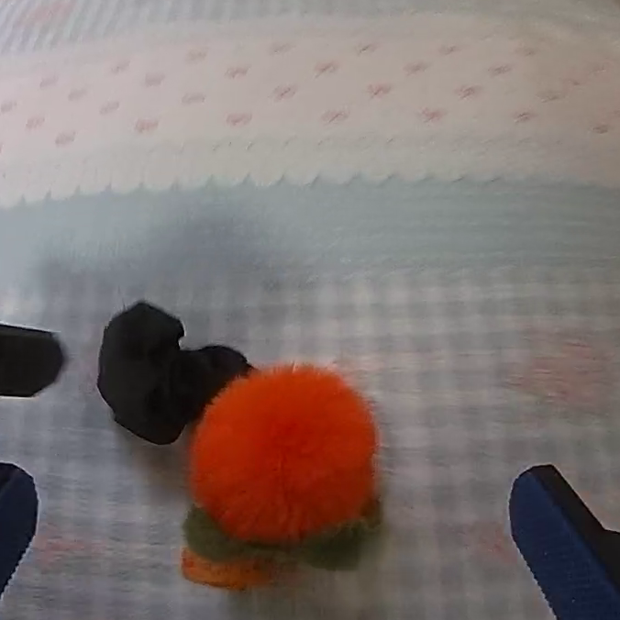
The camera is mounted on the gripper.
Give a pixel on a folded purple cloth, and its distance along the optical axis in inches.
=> I can't tell, because I don't see any folded purple cloth.
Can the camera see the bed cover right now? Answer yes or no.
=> yes
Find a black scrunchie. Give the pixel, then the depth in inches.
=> (157, 381), 8.8 in
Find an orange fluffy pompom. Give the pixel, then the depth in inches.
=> (284, 455), 6.9 in
